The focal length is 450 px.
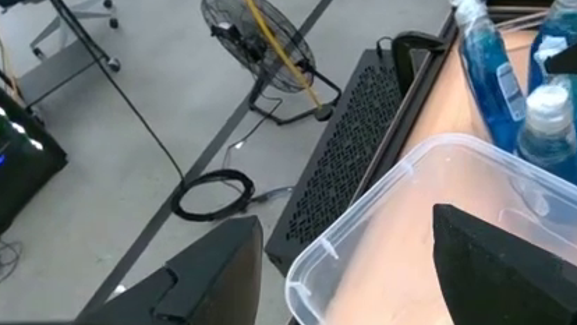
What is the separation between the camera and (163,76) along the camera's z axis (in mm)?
2534

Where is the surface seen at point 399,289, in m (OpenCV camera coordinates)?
(0.108, 0.123, 0.440)

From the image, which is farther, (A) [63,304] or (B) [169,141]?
(B) [169,141]

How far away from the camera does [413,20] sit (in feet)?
6.93

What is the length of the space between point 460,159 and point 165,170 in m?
1.78

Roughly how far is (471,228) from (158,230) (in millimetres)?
1792

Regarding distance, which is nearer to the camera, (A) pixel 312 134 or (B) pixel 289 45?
(B) pixel 289 45

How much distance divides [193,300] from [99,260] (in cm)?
190.3

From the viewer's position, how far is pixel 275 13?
155.7 centimetres

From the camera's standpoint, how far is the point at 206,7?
5.774 ft

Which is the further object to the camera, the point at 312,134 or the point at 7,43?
the point at 7,43

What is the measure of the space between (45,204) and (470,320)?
2.36 m

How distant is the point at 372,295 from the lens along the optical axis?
446 mm

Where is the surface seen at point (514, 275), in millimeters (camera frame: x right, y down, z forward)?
(35, 18, 70)

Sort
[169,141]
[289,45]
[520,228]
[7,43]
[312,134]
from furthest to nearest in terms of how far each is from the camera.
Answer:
1. [7,43]
2. [169,141]
3. [312,134]
4. [289,45]
5. [520,228]

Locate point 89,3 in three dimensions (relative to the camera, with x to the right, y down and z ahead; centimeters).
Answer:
(-155.7, -124.7, 350.5)

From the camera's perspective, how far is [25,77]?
281.5cm

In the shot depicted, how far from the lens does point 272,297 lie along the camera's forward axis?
140.7cm

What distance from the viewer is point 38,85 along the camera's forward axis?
8.840 ft

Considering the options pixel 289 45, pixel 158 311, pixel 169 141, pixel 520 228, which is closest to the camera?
pixel 158 311

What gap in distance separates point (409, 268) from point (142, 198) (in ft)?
5.43

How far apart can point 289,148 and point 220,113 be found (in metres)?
0.47

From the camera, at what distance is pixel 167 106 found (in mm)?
2319
